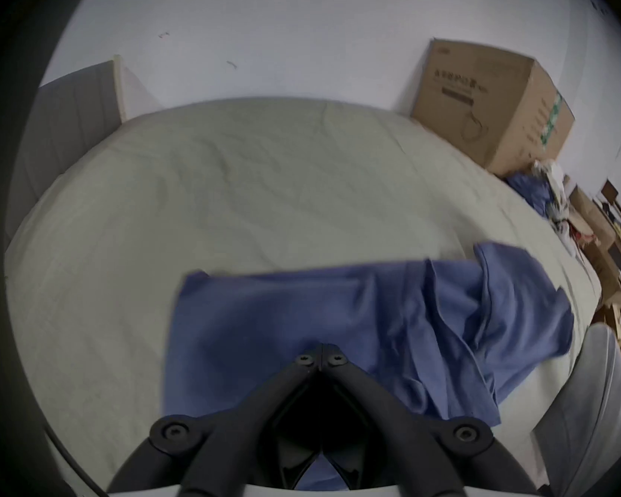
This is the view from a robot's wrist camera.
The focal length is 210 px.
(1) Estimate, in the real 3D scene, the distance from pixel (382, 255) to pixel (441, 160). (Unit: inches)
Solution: 18.0
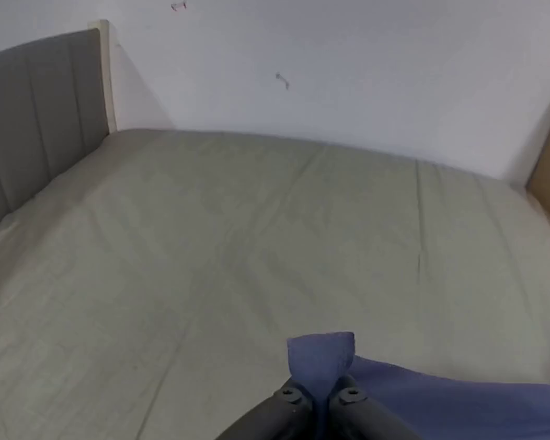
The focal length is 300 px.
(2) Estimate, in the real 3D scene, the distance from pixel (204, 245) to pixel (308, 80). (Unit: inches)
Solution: 23.2
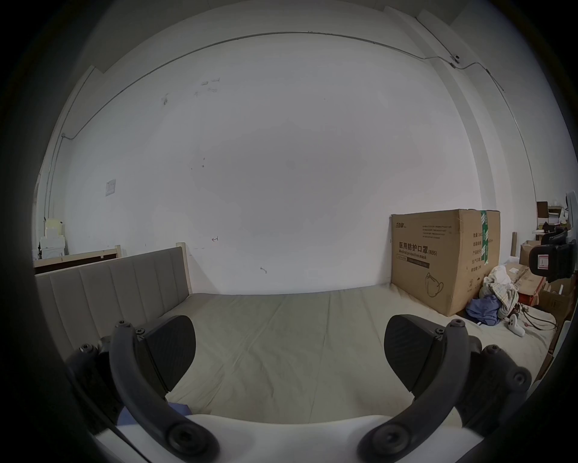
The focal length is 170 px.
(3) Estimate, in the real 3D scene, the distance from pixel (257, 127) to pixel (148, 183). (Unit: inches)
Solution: 41.3
